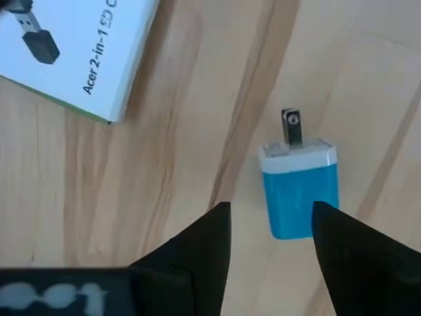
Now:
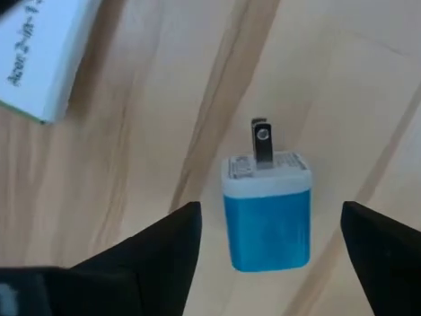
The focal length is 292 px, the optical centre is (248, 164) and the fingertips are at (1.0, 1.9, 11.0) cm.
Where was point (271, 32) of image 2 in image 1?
[292, 39]
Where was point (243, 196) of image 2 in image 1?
[279, 171]
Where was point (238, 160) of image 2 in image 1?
[271, 145]
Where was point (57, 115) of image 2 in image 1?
[119, 117]
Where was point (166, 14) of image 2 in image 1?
[204, 29]
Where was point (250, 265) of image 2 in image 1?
[288, 233]
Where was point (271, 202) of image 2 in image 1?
[303, 175]
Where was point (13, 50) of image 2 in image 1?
[88, 65]
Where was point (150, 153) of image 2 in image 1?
[193, 147]
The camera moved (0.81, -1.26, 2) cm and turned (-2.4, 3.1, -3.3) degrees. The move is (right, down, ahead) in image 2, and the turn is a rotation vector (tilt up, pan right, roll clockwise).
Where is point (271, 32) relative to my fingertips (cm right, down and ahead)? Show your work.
Match in image 1: (292, 39)
Lens distortion: small, but there's too little parallax to triangulate reliably
Depth by eye ≈ 11.6 cm
Right of the camera = (x − centre x) × depth ÷ focal length = (271 − 248) × 11.6 ÷ 292 = 0.9 cm
Down from the camera = (y − centre y) × depth ÷ focal length = (32 − 164) × 11.6 ÷ 292 = -5.2 cm
Offset = (right, down, depth) − fingertips = (0.9, -5.2, 11.6) − (1.0, 1.9, 11.0) = (-0.1, -7.1, 0.6) cm
If I closed now, would that point be between the fingertips? no
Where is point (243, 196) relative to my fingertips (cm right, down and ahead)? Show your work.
Match in image 1: (279, 171)
Lens distortion: small
Without the rotation = (279, 171) rotated by (2.4, -3.1, 3.3) degrees = (263, 160)
Disparity in y = 160 − 196 = -36 px
Pixels from centre = 160 − 164 = -4 px
Depth = (focal length × move down − pixels from centre × move ahead) ÷ disparity = (292 × (-1.26) − (-4) × 2) ÷ (-36) = (-367.92 − (-8)) ÷ (-36) = -359.92 ÷ (-36) = 10.0 cm
Right of the camera = (x − centre x) × depth ÷ focal length = (243 − 248) × 10.0 ÷ 292 = -0.2 cm
Down from the camera = (y − centre y) × depth ÷ focal length = (196 − 164) × 10.0 ÷ 292 = 1.1 cm
Offset = (right, down, depth) − fingertips = (-0.2, 1.1, 10.0) − (1.0, 1.9, 11.0) = (-1.2, -0.8, -1.0) cm
If I closed now, would that point be between the fingertips? maybe
